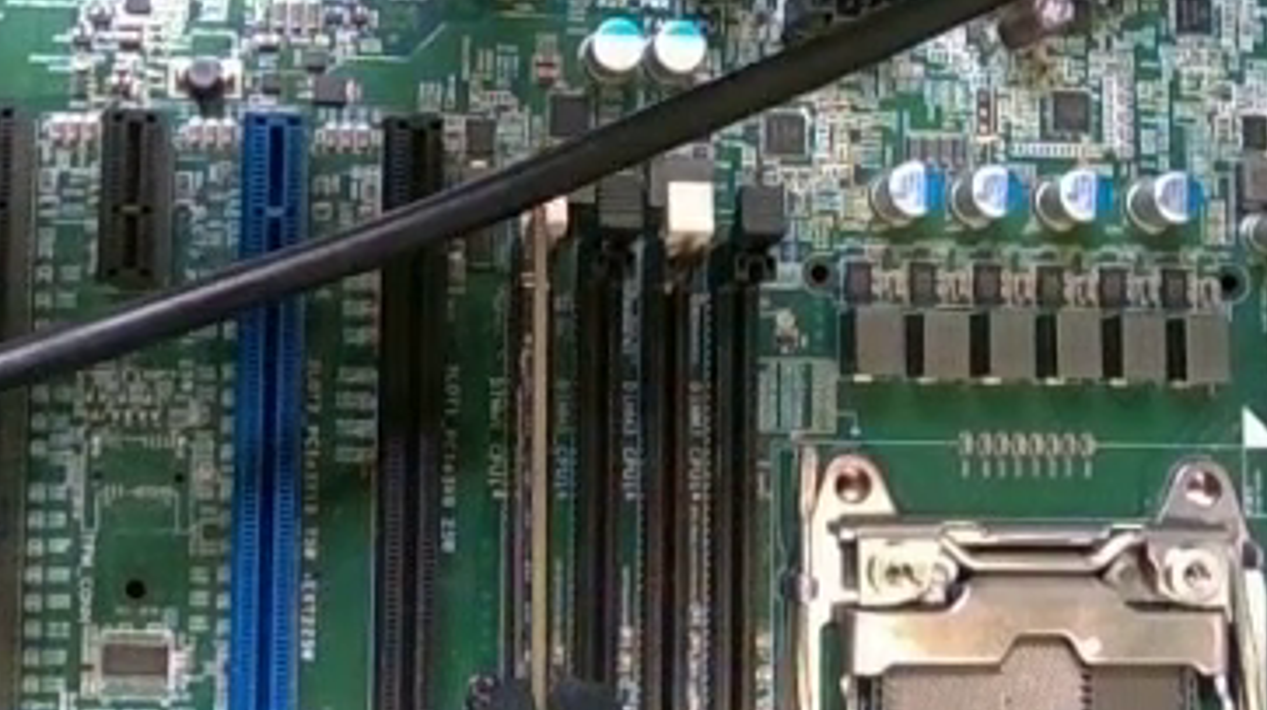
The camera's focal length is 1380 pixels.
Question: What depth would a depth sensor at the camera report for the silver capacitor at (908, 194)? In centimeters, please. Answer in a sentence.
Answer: From the lens, the silver capacitor at (908, 194) is about 20.7 centimeters away.

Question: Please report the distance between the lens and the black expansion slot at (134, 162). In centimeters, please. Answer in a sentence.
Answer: The black expansion slot at (134, 162) has a depth from the camera of 20.0 centimeters.

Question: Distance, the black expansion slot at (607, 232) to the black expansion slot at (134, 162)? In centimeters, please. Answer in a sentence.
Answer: A straight line from the black expansion slot at (607, 232) to the black expansion slot at (134, 162) would be 6.9 centimeters long.

